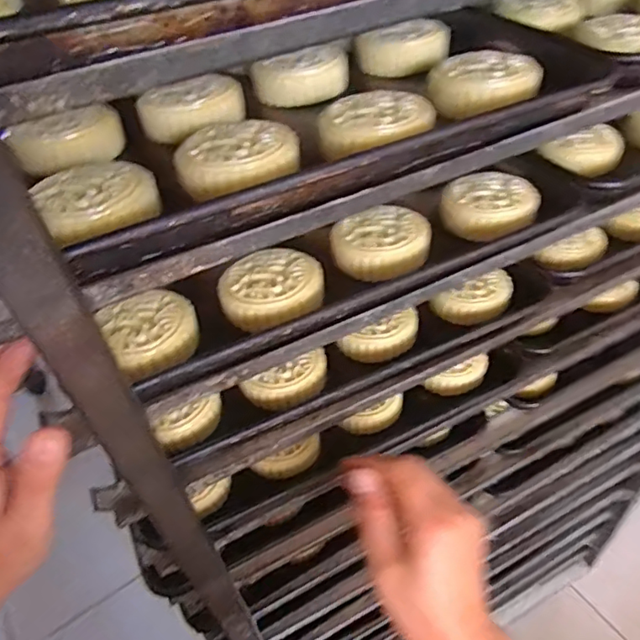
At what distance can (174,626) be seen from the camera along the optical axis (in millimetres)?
1415

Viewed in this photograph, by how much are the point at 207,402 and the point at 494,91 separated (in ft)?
0.993

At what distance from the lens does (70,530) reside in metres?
1.404

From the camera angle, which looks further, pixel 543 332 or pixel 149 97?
pixel 543 332

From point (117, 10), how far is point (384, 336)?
31.8 cm

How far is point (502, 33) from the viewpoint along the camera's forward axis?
45.1 cm

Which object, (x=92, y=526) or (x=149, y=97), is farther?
(x=92, y=526)

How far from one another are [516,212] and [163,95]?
27.3cm

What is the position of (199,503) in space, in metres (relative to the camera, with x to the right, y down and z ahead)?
(-0.104, 0.158, 0.468)

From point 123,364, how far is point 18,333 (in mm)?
84

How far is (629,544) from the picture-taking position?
1.433 meters

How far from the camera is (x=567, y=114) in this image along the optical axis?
0.342 m

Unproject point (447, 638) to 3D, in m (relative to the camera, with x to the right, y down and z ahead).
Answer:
(0.075, 0.189, 0.321)

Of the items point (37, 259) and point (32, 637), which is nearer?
point (37, 259)

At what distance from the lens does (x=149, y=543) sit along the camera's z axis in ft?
1.468

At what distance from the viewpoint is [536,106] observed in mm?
339

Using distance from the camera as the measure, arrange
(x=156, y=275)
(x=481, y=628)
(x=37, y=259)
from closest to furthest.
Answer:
(x=37, y=259)
(x=156, y=275)
(x=481, y=628)

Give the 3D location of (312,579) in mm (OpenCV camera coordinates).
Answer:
(-9, 291, 610)

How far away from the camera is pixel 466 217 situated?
0.422 metres

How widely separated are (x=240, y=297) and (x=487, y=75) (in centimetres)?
22.5

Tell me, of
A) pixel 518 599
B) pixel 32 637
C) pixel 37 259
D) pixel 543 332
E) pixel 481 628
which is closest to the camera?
pixel 37 259

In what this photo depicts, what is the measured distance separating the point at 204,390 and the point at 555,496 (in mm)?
728

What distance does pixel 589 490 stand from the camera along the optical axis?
0.927 m
